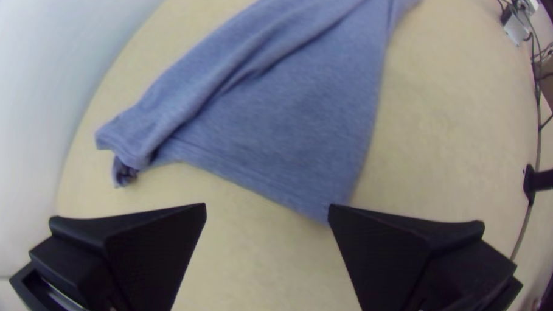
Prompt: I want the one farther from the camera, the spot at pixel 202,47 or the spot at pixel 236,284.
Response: spot at pixel 202,47

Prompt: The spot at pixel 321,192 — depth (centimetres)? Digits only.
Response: 19.1

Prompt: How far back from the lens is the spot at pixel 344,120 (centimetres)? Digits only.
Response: 19.9

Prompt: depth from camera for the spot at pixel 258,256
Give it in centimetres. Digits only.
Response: 19.1

